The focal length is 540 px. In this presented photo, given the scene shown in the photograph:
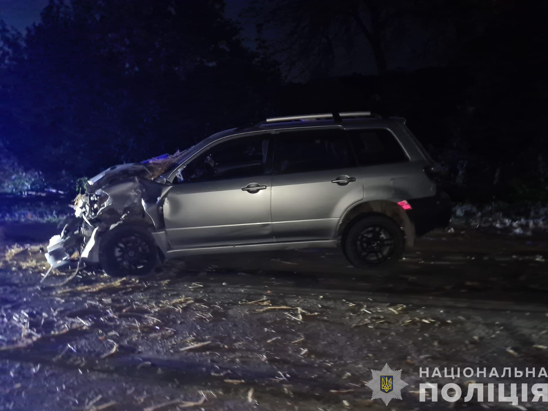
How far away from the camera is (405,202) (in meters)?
6.60

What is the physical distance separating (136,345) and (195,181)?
2.40 meters

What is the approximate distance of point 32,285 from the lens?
6.85m

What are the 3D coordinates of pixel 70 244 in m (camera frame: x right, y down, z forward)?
(-2.70, 0.52, 7.19)

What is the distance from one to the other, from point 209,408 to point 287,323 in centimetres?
162

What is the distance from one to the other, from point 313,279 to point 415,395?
2845 millimetres

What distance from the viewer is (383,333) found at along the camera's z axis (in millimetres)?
4870

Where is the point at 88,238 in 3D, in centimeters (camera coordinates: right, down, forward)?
(-244, 43, 712)

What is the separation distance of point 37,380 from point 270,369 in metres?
1.83

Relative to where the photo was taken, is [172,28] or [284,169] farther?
[172,28]

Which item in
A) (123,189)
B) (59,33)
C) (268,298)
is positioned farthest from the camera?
(59,33)

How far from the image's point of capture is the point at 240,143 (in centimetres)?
686

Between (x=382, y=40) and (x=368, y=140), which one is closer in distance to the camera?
(x=368, y=140)

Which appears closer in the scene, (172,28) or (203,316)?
(203,316)

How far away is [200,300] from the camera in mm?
5962

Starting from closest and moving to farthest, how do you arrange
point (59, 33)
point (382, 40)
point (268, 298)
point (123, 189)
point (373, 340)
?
point (373, 340)
point (268, 298)
point (123, 189)
point (59, 33)
point (382, 40)

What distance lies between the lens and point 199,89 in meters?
14.5

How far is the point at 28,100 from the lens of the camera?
15.0 m

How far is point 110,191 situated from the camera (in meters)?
7.02

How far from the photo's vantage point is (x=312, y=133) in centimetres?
682

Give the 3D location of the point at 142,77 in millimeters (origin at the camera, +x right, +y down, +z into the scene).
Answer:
(-3432, -3342, 14112)

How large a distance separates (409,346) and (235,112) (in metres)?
11.0

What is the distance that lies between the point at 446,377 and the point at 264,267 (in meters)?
3.51
